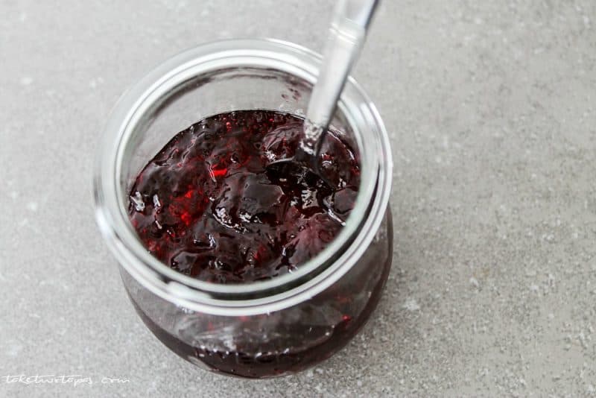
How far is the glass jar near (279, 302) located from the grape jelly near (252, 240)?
2.6 centimetres

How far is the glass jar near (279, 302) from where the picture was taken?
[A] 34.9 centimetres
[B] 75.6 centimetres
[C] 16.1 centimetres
A

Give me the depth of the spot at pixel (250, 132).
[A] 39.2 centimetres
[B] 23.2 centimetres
A

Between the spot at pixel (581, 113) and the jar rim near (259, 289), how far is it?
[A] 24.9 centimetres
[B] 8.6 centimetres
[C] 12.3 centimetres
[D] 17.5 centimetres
D

